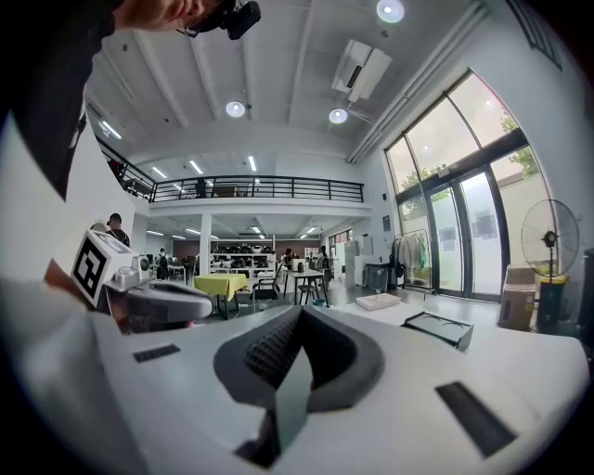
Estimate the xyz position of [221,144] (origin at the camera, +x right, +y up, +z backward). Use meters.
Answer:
(-3.029, 3.446, -4.325)

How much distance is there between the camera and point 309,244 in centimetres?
673.3

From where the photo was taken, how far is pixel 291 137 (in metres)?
4.762

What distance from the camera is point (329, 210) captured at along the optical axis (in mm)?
4389

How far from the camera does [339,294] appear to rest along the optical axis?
3.741 metres

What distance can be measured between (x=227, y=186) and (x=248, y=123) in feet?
9.086

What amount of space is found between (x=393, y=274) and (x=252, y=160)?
23.108 ft

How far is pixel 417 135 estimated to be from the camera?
2713 mm

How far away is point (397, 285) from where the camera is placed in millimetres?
3319

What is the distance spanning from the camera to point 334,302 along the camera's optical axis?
10.004 ft

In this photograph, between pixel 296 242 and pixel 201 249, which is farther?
pixel 296 242

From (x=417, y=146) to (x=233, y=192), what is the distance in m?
5.774

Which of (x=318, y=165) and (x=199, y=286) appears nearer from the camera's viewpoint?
(x=199, y=286)

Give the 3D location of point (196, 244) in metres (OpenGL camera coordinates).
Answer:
(-5.589, -0.481, -6.422)

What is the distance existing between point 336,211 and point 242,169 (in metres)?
5.405

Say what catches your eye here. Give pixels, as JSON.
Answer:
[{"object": "box", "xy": [441, 327]}]

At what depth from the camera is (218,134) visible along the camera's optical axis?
4.267 metres

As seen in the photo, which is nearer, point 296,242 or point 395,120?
point 395,120
